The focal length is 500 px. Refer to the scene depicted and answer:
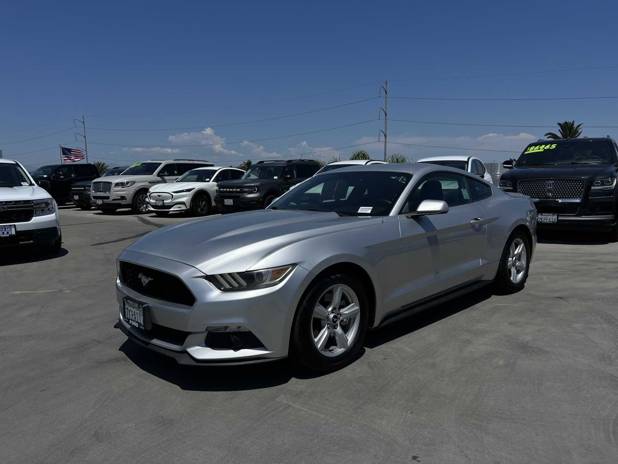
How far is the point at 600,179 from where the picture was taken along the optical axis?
30.2 ft

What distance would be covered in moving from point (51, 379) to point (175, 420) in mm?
1268

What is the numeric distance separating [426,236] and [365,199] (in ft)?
2.11

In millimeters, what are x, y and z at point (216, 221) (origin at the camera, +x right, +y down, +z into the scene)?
(-799, -89, 4344)

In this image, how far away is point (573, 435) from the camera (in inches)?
112

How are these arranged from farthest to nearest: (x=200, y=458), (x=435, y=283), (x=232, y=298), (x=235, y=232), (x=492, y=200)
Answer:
1. (x=492, y=200)
2. (x=435, y=283)
3. (x=235, y=232)
4. (x=232, y=298)
5. (x=200, y=458)

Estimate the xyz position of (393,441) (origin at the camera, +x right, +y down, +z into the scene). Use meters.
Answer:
(0.48, 1.17, 2.81)

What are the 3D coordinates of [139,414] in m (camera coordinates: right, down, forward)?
(-1.08, 1.16, 3.18)

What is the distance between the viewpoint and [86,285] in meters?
6.79

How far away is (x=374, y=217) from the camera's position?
425cm

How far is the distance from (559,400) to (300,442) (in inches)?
68.4

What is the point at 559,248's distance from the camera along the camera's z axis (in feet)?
30.1

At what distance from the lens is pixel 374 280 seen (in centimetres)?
395

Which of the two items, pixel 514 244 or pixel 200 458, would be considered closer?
pixel 200 458

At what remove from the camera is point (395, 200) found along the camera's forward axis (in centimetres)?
445

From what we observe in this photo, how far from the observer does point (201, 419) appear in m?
3.10

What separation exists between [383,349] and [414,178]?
5.24 feet

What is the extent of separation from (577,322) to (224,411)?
3519mm

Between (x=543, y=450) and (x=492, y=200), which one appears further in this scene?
(x=492, y=200)

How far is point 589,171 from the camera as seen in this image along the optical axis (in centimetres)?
940

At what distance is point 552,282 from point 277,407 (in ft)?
15.1

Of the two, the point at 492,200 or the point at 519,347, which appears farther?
the point at 492,200

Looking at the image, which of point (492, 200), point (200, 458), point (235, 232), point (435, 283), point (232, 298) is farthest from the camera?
point (492, 200)
